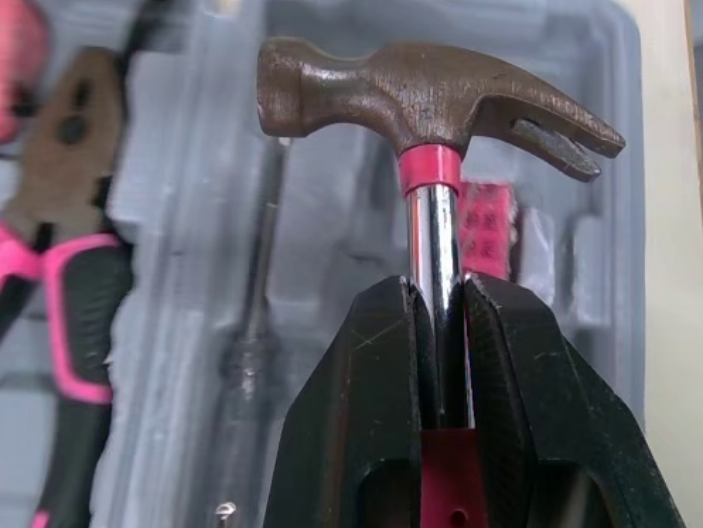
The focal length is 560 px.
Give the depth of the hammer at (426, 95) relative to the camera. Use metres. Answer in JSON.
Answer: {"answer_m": 0.108}
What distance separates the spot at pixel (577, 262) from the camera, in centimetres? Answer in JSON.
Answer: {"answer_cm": 15.1}
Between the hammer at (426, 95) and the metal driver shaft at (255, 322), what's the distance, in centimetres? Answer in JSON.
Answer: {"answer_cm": 7.7}
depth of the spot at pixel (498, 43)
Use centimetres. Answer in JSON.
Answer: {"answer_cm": 16.9}
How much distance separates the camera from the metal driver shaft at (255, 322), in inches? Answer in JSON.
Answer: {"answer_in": 6.0}
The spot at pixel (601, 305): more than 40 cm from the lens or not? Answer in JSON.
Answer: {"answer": false}
